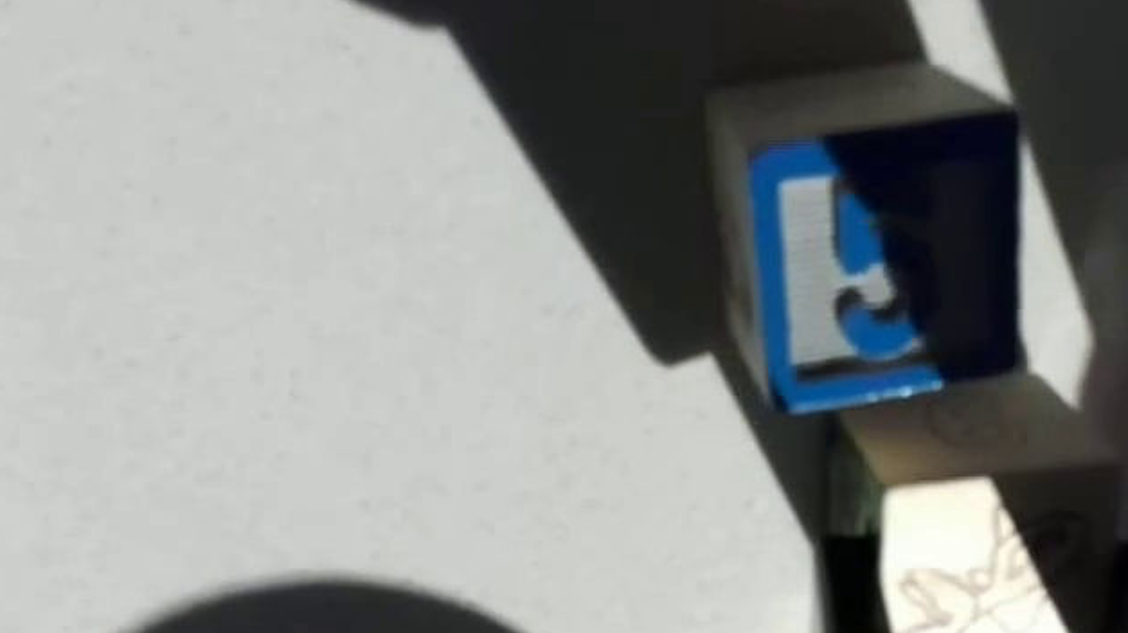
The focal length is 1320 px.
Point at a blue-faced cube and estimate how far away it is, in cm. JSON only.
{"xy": [871, 151], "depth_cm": 13.4}
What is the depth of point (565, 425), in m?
0.174
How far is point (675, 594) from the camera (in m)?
0.189
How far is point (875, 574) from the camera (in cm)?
15.4
